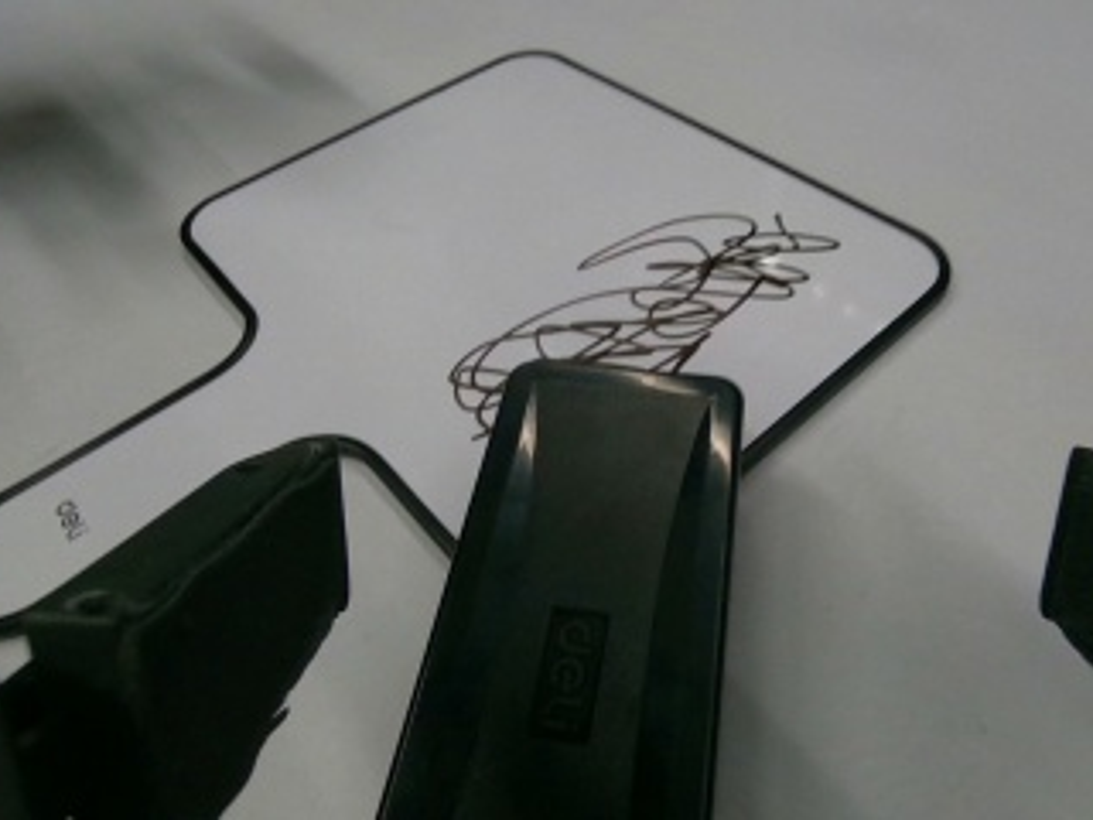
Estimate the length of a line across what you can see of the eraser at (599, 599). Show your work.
True span ≈ 4.8 cm
Endpoints: (446, 587), (725, 609)
Span in pixels = sqrt((725 - 446)^2 + (609 - 587)^2) = 280 px
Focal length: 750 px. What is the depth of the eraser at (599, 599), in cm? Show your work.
Depth = focal length * true span / span in pixels = 750 * 4.8 / 280 = 12.9 cm
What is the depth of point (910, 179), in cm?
24.4
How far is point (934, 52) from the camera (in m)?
0.296
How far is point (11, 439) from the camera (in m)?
0.202
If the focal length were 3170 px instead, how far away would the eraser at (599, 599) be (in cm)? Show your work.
Depth = focal length * true span / span in pixels = 3170 * 4.8 / 280 = 54.3 cm
